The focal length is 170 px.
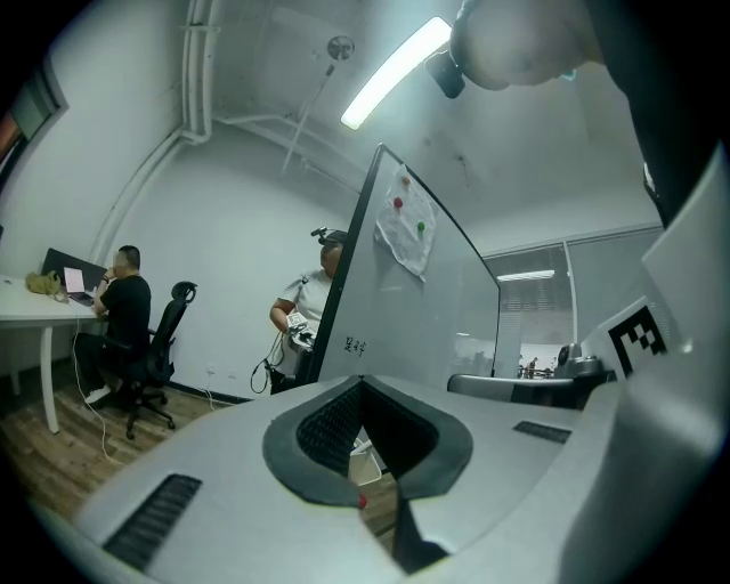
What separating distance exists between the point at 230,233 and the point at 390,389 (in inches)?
92.37

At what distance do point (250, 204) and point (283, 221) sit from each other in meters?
0.478

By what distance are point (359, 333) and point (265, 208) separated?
2324mm

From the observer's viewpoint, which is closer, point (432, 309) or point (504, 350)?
point (432, 309)

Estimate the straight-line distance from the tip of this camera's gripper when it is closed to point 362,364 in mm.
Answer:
228

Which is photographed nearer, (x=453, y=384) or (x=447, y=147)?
(x=453, y=384)

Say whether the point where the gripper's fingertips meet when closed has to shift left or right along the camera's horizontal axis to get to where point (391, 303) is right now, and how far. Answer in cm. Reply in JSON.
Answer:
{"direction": "right", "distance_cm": 5.8}

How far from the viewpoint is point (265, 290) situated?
1924 mm

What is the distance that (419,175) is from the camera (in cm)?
222.6

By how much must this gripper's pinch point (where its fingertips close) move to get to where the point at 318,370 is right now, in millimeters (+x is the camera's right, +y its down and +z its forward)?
(-79, 75, 157)

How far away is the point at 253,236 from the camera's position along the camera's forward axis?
184.2 centimetres

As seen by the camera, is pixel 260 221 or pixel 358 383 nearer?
pixel 358 383

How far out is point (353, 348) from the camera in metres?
0.311

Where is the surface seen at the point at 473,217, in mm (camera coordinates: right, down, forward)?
(1551, -1044, 2027)

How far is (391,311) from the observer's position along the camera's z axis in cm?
37.4

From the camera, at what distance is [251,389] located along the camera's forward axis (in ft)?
5.732

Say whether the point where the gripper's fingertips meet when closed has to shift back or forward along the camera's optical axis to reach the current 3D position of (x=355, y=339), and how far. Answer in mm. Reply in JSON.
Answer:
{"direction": "forward", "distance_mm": 205}

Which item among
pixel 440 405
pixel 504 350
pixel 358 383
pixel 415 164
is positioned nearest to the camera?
pixel 440 405

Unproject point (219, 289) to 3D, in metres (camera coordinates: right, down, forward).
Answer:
(-1.602, -0.039, 1.621)

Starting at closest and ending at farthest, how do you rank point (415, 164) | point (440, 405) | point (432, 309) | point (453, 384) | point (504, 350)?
1. point (440, 405)
2. point (453, 384)
3. point (432, 309)
4. point (504, 350)
5. point (415, 164)

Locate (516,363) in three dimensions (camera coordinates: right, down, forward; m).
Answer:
(1.394, 0.641, 1.183)

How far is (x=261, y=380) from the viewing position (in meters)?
1.809

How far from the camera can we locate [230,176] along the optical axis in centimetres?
161.0

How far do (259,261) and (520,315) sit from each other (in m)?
2.891

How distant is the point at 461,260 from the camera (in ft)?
2.042

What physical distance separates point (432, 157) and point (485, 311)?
226.2cm

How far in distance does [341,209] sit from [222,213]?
1667 millimetres
